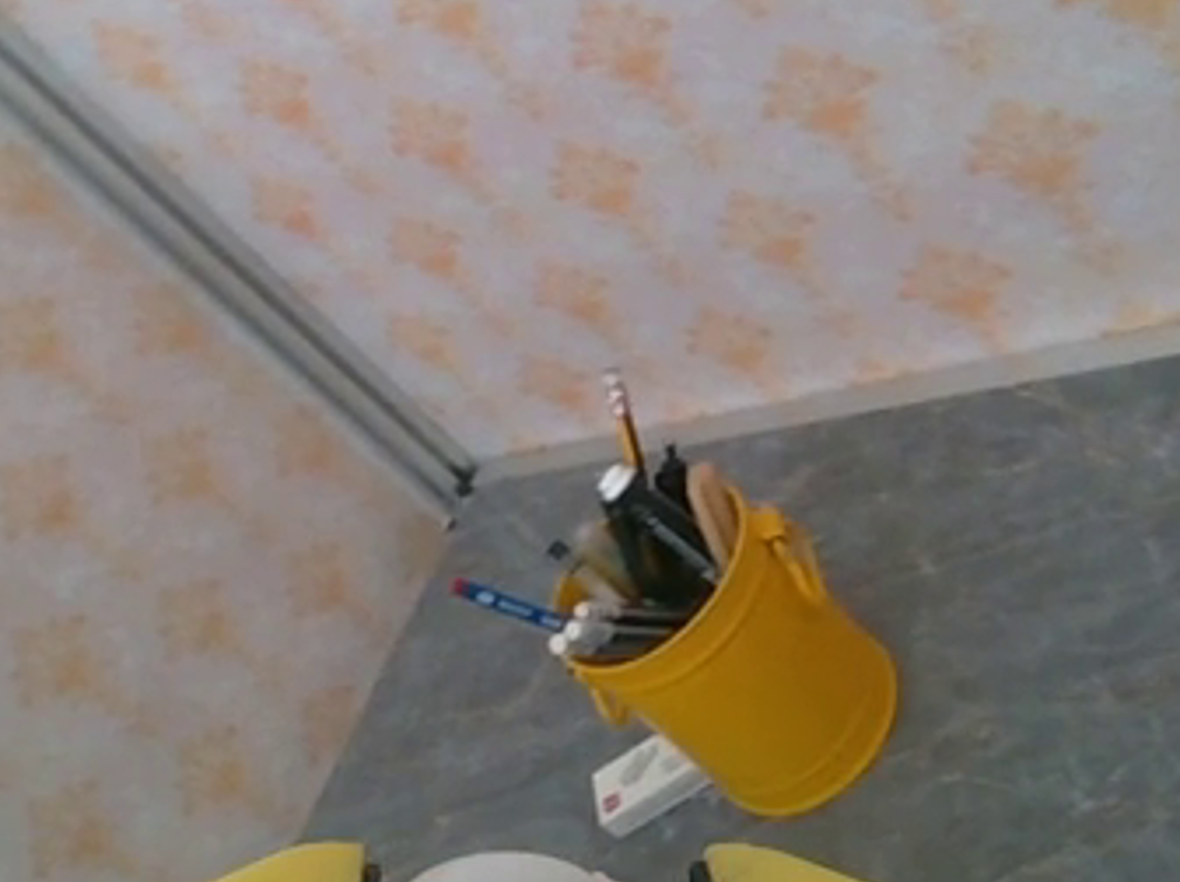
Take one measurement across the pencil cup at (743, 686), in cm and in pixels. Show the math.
True size ≈ 8.5 cm
Edge pixels: (684, 749), (832, 595)
Apparent size = √((832 - 684)² + (749 - 595)²) = 214 px
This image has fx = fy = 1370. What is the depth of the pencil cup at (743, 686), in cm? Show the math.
Distance = focal length · true size / apparent size = 1370 · 8.5 / 214 = 54.4 cm
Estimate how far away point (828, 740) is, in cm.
54.6
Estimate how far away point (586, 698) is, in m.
0.70
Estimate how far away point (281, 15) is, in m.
0.71
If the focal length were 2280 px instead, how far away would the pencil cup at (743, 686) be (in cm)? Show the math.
Distance = focal length · true size / apparent size = 2280 · 8.5 / 214 = 90.6 cm
